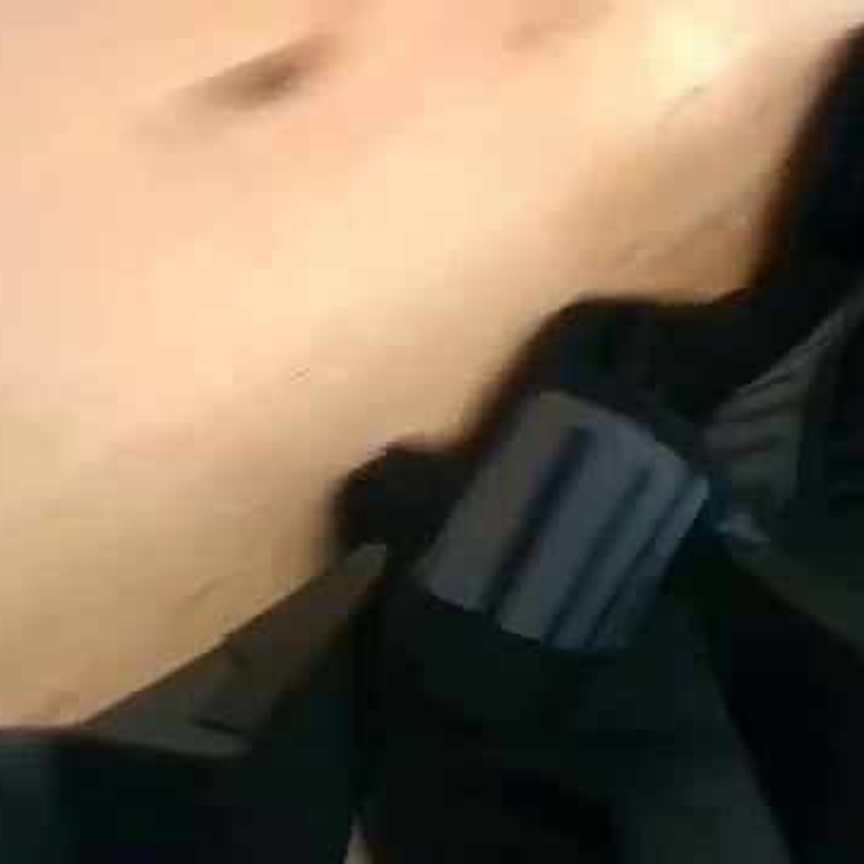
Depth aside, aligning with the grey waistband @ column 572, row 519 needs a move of 0.3 centimeters right and 1.3 centimeters up.
